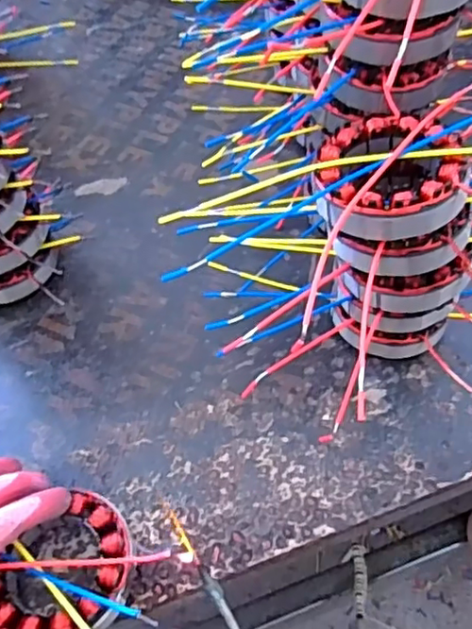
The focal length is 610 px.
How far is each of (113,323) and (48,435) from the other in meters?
0.098

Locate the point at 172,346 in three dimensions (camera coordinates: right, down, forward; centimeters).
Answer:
(-4.8, 2.4, 47.1)

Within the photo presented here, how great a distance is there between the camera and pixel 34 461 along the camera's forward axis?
425mm

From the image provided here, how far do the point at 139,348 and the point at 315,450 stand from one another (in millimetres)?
156

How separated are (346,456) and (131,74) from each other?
0.475 m

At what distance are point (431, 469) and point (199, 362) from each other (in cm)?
18.2

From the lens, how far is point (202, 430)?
42.9 cm

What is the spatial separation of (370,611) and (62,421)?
0.619m

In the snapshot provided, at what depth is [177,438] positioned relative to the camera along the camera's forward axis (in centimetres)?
42.7

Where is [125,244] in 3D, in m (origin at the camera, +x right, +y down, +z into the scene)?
(-0.093, -0.059, 0.525)

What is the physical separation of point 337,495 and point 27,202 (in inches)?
12.01

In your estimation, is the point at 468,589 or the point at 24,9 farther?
the point at 468,589

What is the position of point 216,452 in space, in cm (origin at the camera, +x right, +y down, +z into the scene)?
(-1.3, 9.4, 41.9)

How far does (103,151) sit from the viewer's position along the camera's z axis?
60.3cm

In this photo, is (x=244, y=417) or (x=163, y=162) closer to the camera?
(x=244, y=417)

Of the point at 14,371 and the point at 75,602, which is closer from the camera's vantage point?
the point at 75,602

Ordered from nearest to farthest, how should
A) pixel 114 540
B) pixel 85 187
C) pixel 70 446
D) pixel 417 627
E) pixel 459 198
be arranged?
pixel 459 198
pixel 114 540
pixel 70 446
pixel 85 187
pixel 417 627

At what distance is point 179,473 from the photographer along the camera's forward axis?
413 millimetres

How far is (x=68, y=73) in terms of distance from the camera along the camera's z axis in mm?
672

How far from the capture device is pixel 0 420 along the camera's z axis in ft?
1.466

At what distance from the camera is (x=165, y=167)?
1.908 ft

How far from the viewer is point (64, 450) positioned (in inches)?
16.86

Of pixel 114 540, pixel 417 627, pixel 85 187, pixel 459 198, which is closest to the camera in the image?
pixel 459 198
